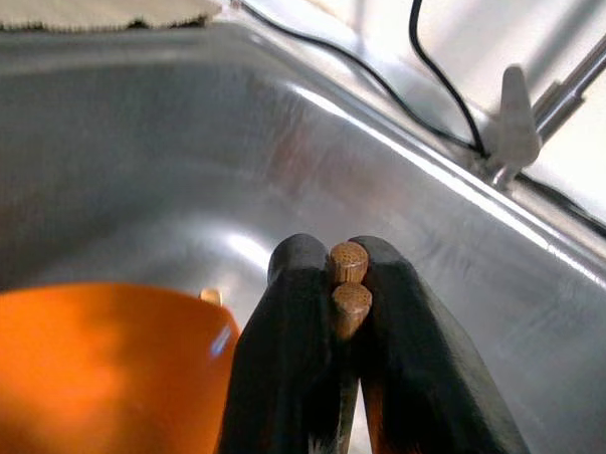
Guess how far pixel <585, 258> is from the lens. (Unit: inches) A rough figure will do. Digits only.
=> 12
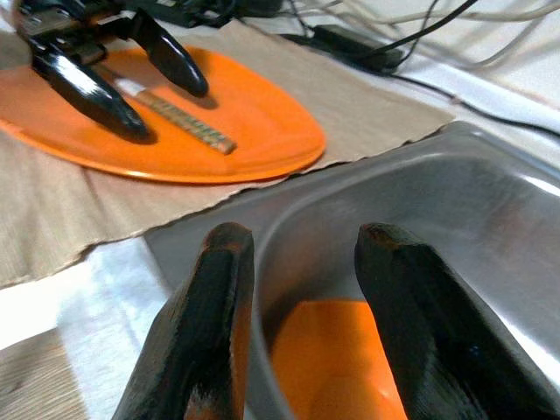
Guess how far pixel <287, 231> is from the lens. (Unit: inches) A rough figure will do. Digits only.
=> 9
